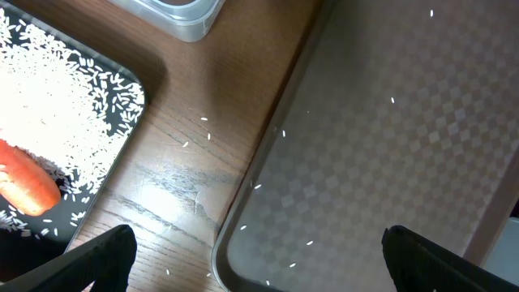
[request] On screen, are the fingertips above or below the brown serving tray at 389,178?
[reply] Below
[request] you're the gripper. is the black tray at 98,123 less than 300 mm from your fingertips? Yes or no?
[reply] Yes
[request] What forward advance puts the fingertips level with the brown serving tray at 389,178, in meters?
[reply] 0.166
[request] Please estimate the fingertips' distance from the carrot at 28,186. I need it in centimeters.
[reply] 21.3
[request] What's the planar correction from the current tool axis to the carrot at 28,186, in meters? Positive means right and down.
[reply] (-0.183, 0.047)
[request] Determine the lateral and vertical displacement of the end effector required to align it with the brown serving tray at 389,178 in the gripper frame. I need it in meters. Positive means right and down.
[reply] (0.137, 0.082)
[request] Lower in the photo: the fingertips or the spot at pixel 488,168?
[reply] The fingertips
